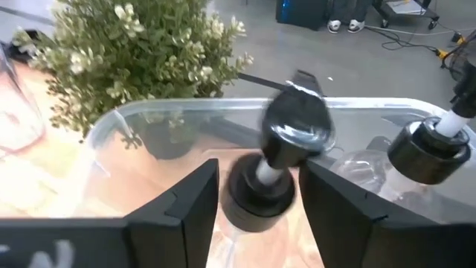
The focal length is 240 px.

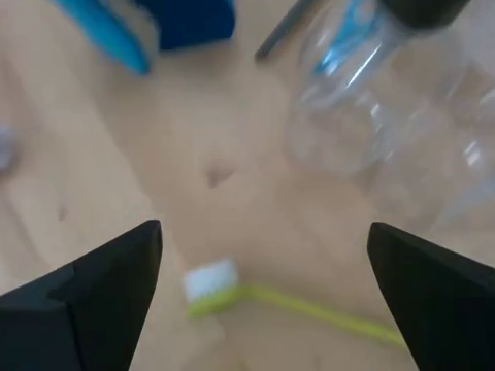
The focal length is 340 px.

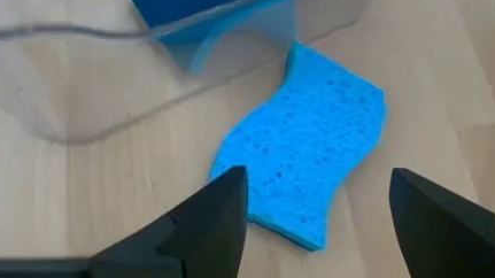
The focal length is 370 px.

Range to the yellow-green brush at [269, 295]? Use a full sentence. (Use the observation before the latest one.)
The camera is separated from the yellow-green brush at [269, 295] by 238mm.

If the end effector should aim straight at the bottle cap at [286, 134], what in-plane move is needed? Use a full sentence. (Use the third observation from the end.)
The in-plane displacement between the gripper axis and the bottle cap at [286, 134] amounts to 9mm to the right and 22mm up.

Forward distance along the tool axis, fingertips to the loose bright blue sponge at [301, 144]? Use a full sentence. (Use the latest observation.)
Along the gripper's pointing direction, the loose bright blue sponge at [301, 144] lies ahead of the fingertips by 83mm.

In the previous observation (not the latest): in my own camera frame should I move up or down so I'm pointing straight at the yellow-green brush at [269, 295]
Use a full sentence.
Per the wrist feed, pointing the jaws at the yellow-green brush at [269, 295] needs a move down.

